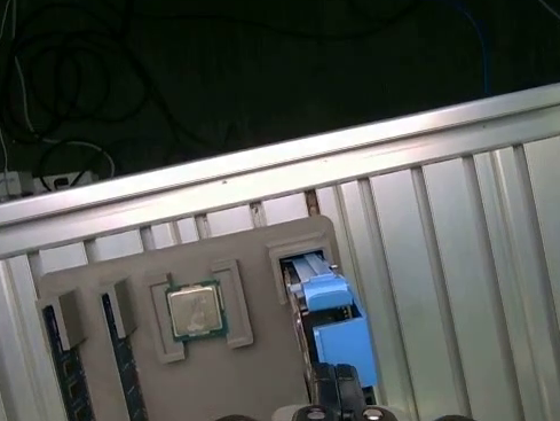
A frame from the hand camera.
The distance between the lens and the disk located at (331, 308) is 0.17 metres.
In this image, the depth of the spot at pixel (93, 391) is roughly 0.32 metres.
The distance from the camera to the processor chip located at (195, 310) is 0.31 metres.
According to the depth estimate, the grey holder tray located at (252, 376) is 0.32 metres from the camera.
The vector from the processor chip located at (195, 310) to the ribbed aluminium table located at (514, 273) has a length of 0.23 metres.
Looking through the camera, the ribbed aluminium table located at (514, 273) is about 0.33 metres away.
